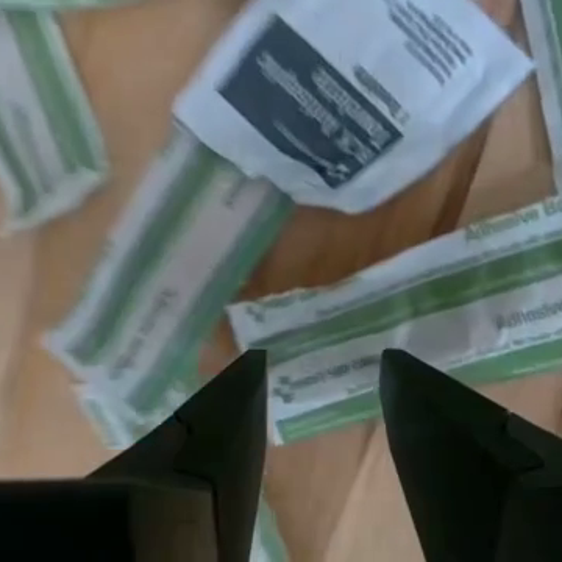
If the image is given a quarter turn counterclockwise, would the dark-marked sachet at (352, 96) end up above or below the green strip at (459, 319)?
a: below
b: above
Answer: a
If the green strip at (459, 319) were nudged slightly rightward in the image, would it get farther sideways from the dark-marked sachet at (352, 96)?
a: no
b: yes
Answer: b
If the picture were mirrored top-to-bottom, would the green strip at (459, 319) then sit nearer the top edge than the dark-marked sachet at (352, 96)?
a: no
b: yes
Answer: b
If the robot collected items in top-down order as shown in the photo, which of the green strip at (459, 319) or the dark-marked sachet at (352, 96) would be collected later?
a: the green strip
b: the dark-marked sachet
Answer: a
